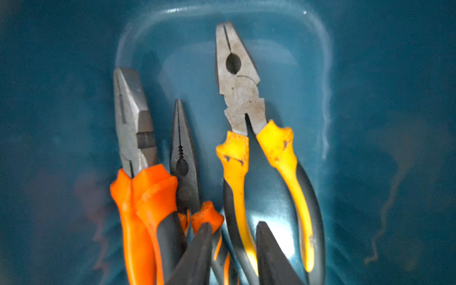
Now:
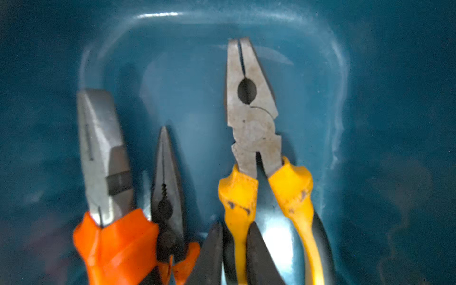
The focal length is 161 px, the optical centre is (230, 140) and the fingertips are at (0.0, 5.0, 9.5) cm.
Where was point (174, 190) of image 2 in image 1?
[189, 151]
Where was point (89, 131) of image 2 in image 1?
[122, 100]
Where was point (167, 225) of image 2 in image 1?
[184, 181]
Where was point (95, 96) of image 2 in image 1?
[127, 72]
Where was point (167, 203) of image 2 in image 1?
[183, 162]
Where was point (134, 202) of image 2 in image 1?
[156, 162]
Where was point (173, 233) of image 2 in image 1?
[189, 188]
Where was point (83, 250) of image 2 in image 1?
[118, 199]
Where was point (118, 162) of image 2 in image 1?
[145, 123]
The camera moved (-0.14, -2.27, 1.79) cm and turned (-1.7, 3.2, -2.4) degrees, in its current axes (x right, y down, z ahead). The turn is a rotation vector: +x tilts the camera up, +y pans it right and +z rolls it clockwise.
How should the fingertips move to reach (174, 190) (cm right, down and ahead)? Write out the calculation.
Match in image 1: (189, 151)
Lens distortion: small
Corrected for the turn = (189, 151) rotated by (1.7, -3.2, 2.4) degrees = (179, 144)
Shift in y = 144 - 190 = -46 px
Pixels from centre = 144 - 140 = 4 px
Depth = (focal length * move down - pixels from centre * move ahead) / shift = (161 * (-2.27) - 4 * 1.79) / (-46) = (-365.47 - 7.16) / (-46) = -372.63 / (-46) = 8.1 cm
Right of the camera = (x - centre x) * depth / focal length = (174 - 230) * 8.1 / 161 = -2.8 cm
Down from the camera = (y - centre y) * depth / focal length = (190 - 140) * 8.1 / 161 = 2.5 cm
From the fingertips = (right, down, depth) - fingertips = (-2.8, 2.5, 8.1) - (0.0, 5.0, 9.5) = (-2.8, -2.5, -1.4) cm
If I closed now, would that point be between the fingertips? no
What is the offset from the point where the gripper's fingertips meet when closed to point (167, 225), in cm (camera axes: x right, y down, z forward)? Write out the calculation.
Match in image 1: (184, 181)
Lens distortion: small
Corrected for the turn = (184, 181) rotated by (1.7, -3.2, 2.4) degrees = (173, 174)
Shift in y = 174 - 225 = -51 px
Pixels from centre = 174 - 140 = 34 px
Depth = (focal length * move down - pixels from centre * move ahead) / shift = (161 * (-2.27) - 34 * 1.79) / (-51) = (-365.47 - 60.86) / (-51) = -426.33 / (-51) = 8.4 cm
Right of the camera: about -3.3 cm
Down from the camera: about 4.2 cm
From the fingertips = (right, down, depth) - fingertips = (-3.3, 4.2, 8.4) - (0.0, 5.0, 9.5) = (-3.3, -0.8, -1.1) cm
If I closed now, would that point be between the fingertips? maybe
